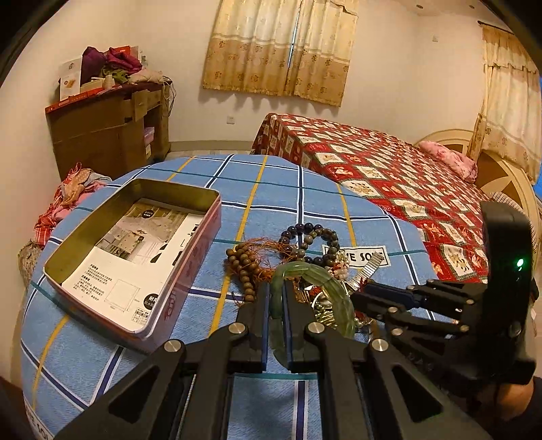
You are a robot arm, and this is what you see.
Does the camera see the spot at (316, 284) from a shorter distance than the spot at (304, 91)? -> Yes
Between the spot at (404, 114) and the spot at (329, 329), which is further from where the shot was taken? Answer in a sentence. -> The spot at (404, 114) is further away.
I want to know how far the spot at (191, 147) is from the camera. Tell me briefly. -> About 203 cm.
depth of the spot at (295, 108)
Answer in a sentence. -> I'd say 199 cm.
